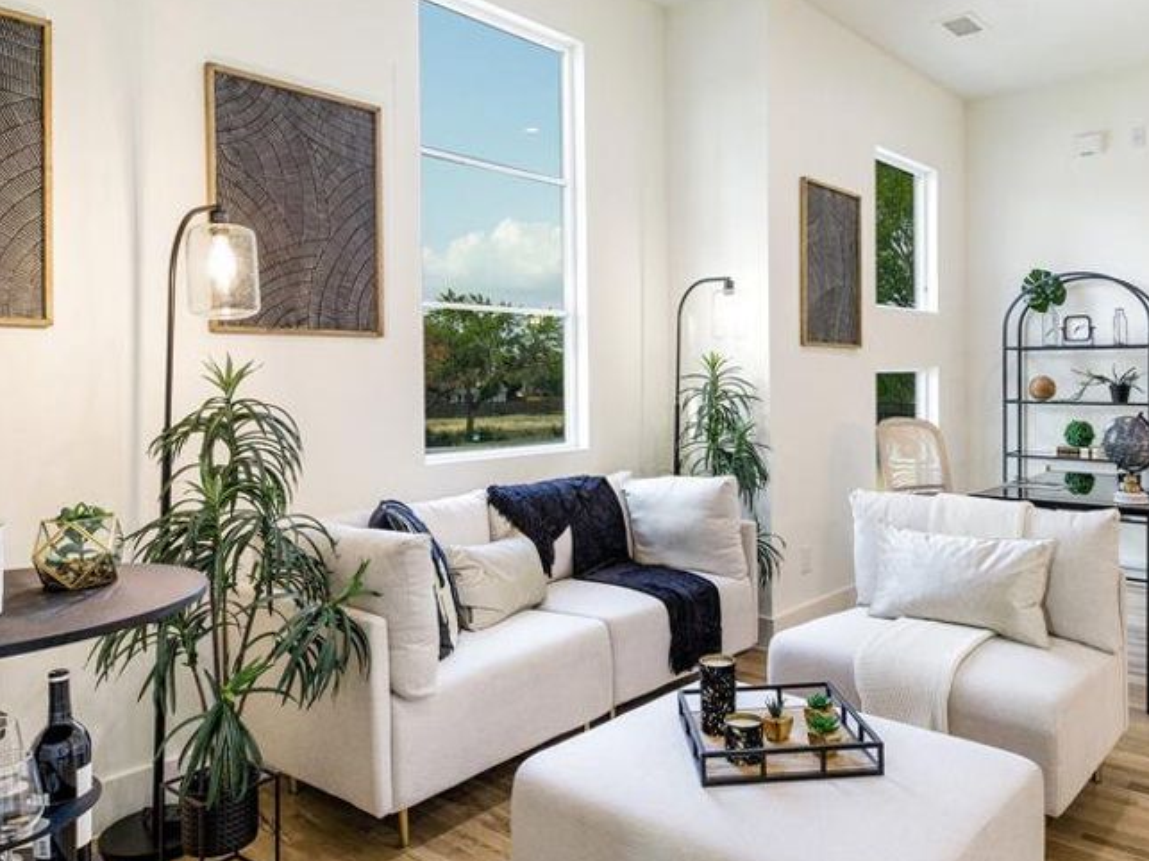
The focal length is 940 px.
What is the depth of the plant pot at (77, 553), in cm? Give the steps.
Edge pixels: (33, 553), (120, 553)
Actual size ≈ 17.2 cm
Apparent size = 120 - 33 = 87 px
Depth = focal length * actual size / apparent size = 940 * 17.2 / 87 = 185.8 cm
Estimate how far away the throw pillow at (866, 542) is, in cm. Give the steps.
Edge pixels: (863, 489), (863, 606)
Actual size ≈ 39.9 cm
Apparent size = 606 - 489 = 117 px
Depth = focal length * actual size / apparent size = 940 * 39.9 / 117 = 320.6 cm
